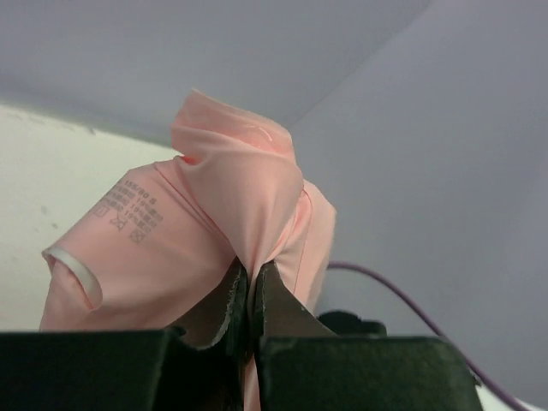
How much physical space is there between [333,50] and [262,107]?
0.683 ft

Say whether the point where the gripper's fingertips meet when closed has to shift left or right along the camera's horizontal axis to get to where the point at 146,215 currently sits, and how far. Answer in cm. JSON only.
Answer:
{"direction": "left", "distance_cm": 4.8}

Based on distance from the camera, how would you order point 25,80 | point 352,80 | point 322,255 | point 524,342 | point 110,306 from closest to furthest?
1. point 110,306
2. point 322,255
3. point 25,80
4. point 524,342
5. point 352,80

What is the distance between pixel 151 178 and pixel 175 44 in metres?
0.519

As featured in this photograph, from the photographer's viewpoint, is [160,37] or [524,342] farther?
[524,342]

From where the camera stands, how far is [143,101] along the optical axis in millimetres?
649

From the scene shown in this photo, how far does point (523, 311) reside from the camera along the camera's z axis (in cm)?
62.0

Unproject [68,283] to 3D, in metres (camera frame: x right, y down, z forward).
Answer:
(-0.083, 0.030, 0.130)

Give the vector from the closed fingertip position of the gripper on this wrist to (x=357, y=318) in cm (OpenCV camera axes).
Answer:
(7.5, 6.9, 13.5)

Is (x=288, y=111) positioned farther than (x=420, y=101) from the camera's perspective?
Yes

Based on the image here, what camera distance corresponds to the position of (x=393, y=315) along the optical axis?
75.7 cm

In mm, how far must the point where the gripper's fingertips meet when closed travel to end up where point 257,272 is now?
25

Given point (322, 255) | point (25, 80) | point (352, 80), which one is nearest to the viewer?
point (322, 255)

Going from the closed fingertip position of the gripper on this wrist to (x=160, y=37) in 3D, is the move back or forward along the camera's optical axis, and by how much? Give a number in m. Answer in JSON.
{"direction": "forward", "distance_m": 0.402}

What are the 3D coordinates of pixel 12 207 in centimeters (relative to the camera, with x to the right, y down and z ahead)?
(-35.0, -0.1, 43.2)

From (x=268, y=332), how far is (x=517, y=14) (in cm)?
85.4

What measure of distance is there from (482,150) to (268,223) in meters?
0.703

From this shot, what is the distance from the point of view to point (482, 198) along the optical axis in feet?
2.212

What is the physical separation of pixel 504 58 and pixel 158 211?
0.788 meters

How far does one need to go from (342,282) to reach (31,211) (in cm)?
64.8

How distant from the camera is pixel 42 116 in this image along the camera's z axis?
21.46 inches

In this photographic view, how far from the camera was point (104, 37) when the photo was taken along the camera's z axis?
0.510 metres

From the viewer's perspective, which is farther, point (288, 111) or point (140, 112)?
point (288, 111)

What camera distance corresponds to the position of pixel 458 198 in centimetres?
70.0

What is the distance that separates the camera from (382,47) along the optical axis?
810mm

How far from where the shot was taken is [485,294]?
25.90 inches

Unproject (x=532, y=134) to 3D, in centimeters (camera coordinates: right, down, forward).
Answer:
(48.2, -14.0, 62.9)
